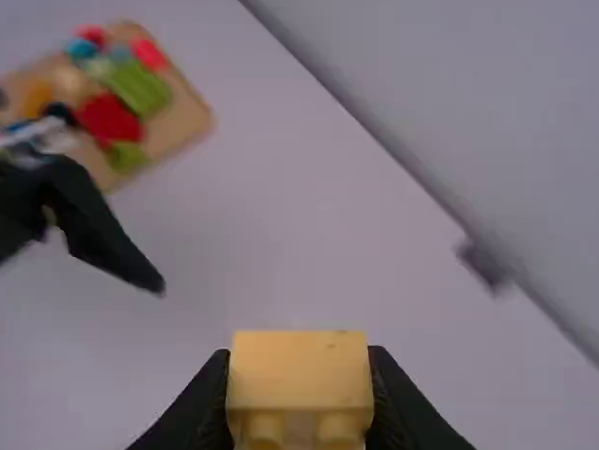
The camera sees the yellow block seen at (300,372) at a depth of 84 mm.
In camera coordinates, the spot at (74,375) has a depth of 399 mm.
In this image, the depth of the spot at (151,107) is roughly 518 mm.
